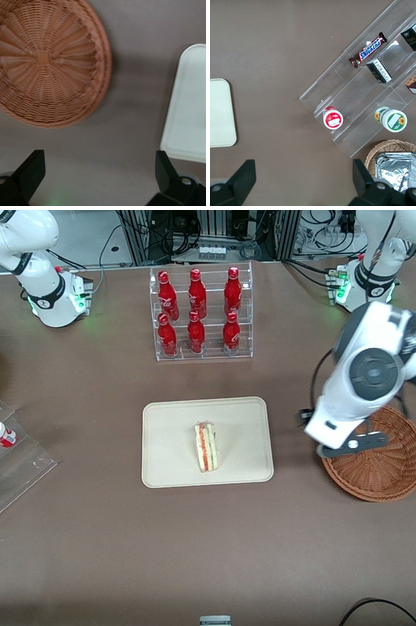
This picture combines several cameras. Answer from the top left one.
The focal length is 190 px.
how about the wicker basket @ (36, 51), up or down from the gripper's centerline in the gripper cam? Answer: Up, in its own frame.
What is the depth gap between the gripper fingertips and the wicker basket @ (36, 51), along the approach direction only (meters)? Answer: I'd say 0.250 m.
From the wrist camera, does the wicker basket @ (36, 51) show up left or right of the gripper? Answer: Left, judging by the image.
